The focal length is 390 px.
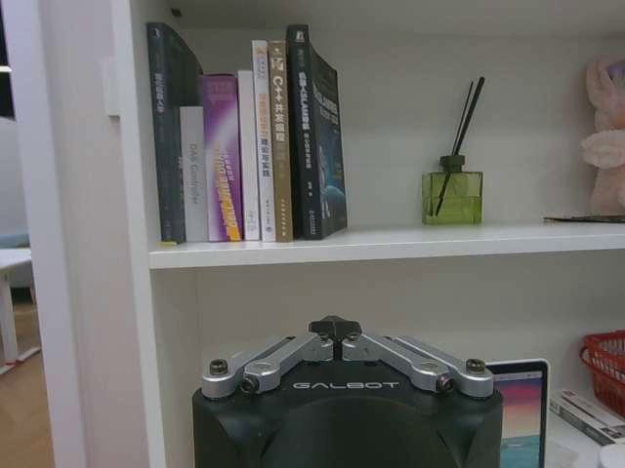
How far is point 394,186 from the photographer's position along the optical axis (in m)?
0.671

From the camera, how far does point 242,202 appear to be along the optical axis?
1.588 ft

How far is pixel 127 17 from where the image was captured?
1.238 ft

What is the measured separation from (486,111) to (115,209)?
66.0 cm

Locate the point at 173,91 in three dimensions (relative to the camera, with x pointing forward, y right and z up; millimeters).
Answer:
(452, -168, 177)

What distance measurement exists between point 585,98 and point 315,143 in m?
0.553

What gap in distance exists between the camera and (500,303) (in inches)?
28.49

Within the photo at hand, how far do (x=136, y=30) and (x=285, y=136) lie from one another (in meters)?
0.188

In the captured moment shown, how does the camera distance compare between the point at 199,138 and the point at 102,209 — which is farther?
the point at 102,209

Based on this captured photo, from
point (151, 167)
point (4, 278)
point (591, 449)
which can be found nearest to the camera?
point (151, 167)

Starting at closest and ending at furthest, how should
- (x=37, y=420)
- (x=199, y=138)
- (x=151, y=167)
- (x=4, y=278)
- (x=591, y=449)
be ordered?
(x=151, y=167)
(x=199, y=138)
(x=591, y=449)
(x=37, y=420)
(x=4, y=278)

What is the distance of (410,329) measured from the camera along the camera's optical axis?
2.335 feet

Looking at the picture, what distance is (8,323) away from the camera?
2605 mm

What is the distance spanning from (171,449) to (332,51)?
24.58 inches

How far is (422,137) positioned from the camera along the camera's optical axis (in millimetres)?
668

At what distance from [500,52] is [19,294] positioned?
5.374 meters

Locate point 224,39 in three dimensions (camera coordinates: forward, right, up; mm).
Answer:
(602, -144, 318)

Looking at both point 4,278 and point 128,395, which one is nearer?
point 128,395

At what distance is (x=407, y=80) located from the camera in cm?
65.0

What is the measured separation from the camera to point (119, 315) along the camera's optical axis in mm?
655

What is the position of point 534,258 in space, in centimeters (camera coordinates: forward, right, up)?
(71.9, 41.4, -3.5)

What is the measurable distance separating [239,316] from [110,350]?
230 millimetres
